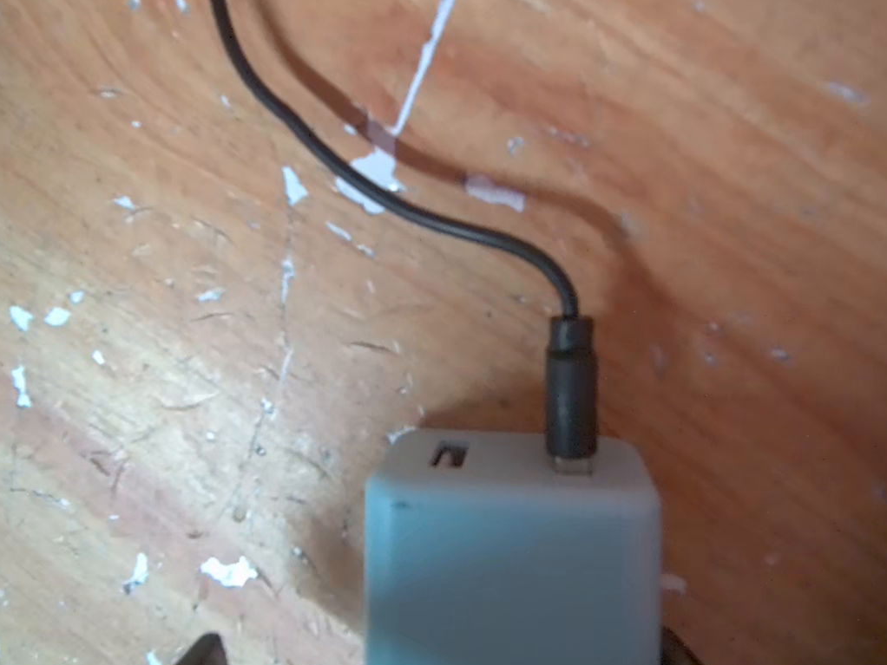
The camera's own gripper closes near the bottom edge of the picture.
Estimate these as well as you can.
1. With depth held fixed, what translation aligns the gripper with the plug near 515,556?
10 mm to the right and 28 mm up
